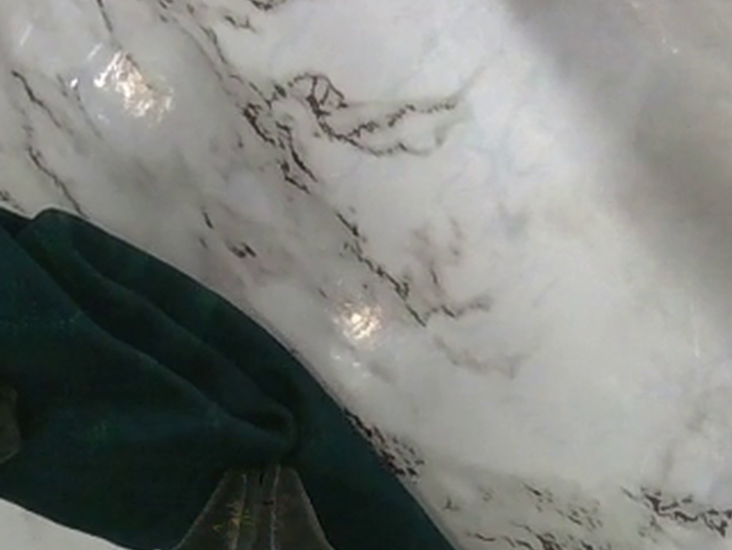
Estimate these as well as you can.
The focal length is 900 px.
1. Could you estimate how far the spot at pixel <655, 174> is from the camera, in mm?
139 millimetres
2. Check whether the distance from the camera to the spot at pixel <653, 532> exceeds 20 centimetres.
no
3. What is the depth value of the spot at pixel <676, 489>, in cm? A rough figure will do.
14 centimetres
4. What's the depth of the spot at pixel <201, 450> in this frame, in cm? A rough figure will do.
13 centimetres
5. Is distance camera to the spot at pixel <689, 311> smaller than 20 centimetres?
yes
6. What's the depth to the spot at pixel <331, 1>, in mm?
148 millimetres
